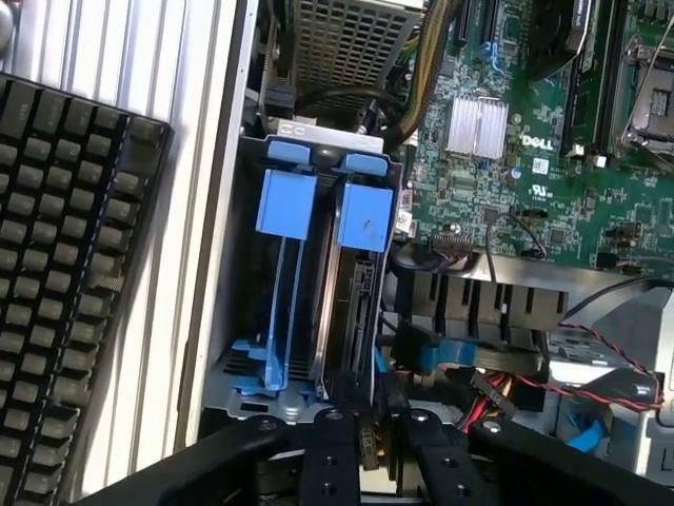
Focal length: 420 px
| distance camera to the disk at (357, 317) (cm) | 18.3 |
| the drive cage at (253, 369) depth value (cm) | 20.7 |
| the point at (591, 373) depth value (cm) | 25.2 |
| the point at (621, 389) depth estimate (cm) | 19.9 |
